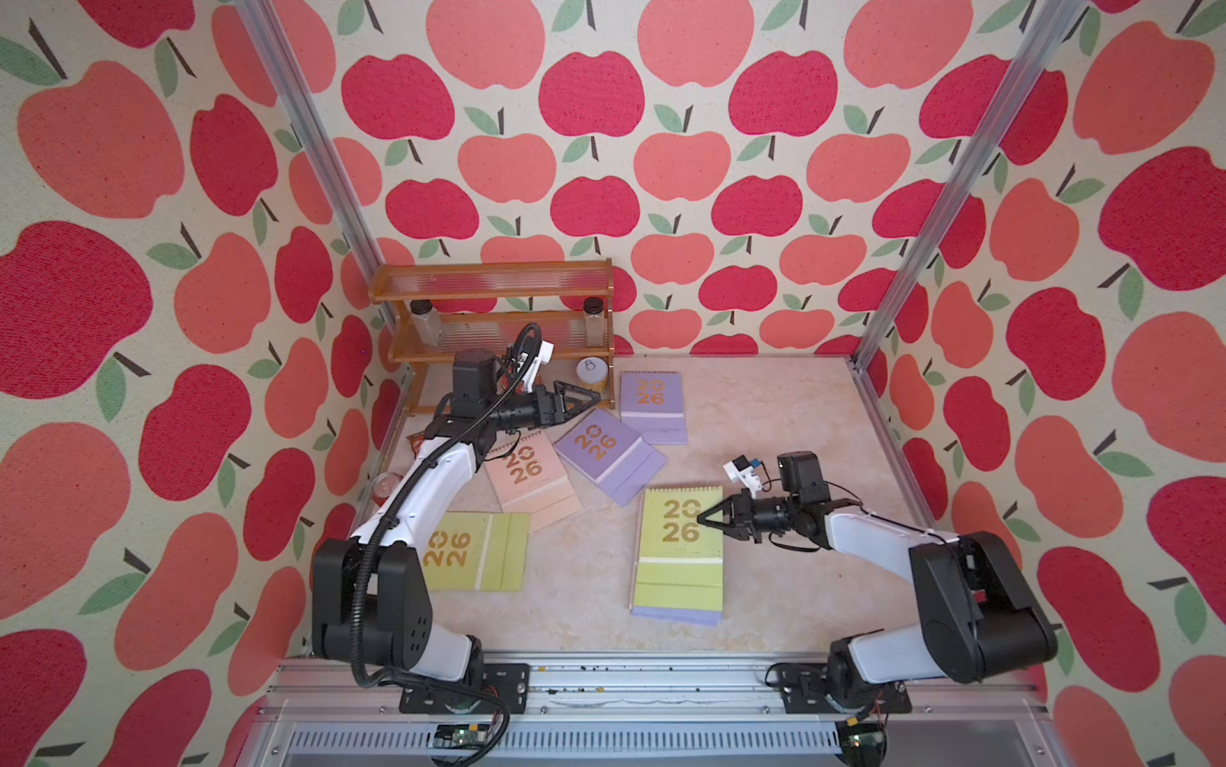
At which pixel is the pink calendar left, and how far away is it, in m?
(529, 477), 0.993 m
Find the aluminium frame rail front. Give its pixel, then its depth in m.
(703, 714), 0.744 m
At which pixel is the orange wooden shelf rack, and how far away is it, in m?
(565, 309), 1.159 m
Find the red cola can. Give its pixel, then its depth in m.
(384, 482), 0.868 m
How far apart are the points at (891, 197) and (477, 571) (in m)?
1.095
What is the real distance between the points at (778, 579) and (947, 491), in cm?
40.9
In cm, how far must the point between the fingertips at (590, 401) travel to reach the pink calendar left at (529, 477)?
30.1
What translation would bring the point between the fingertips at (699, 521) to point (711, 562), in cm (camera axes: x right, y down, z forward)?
0.8, 5.3, -5.9
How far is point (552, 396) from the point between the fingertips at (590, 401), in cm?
9.8
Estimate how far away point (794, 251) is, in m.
1.044
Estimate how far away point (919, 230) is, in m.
0.991
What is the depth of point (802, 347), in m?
1.241
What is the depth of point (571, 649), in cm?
80.1
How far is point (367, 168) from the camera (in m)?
0.895
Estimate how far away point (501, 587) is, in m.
0.855
